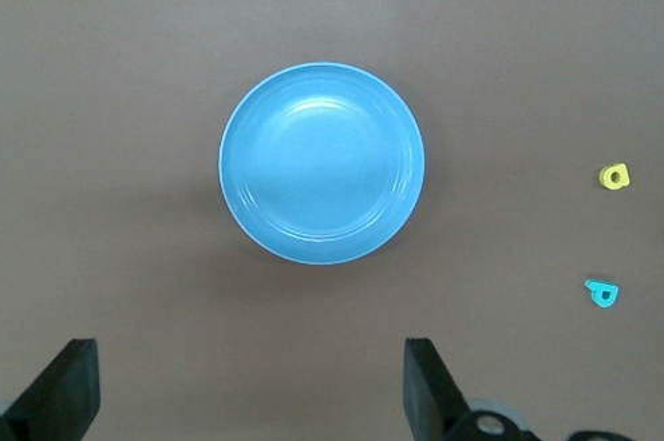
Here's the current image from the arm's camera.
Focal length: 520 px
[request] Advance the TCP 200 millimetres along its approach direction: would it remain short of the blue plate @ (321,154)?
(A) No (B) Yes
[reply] (B)
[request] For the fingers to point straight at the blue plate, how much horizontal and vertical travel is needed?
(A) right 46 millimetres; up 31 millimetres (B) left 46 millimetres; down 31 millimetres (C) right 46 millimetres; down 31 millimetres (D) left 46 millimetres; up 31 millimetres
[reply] (A)
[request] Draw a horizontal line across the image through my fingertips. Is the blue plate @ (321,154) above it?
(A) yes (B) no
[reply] (A)
